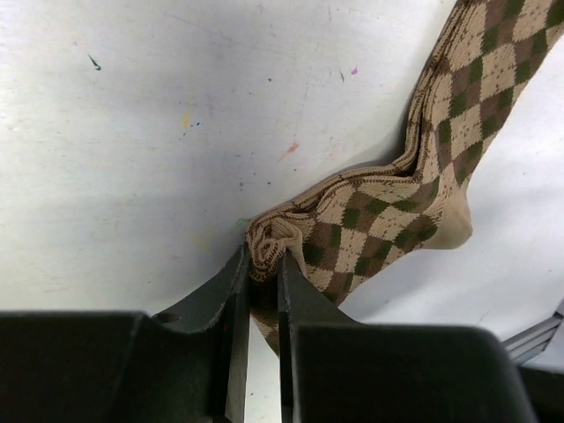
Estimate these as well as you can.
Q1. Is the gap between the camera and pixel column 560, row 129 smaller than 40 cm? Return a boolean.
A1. True

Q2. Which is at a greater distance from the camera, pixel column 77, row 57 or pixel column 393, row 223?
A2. pixel column 393, row 223

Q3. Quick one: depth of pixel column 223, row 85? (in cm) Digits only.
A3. 12.3

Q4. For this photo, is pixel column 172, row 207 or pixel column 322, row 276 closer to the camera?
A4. pixel column 172, row 207

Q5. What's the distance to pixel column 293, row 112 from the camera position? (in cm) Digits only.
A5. 14.2

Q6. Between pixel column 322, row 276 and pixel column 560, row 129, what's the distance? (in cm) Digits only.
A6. 23.1

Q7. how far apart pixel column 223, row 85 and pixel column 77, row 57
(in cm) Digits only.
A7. 4.5

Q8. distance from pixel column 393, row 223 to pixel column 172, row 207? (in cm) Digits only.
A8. 11.5

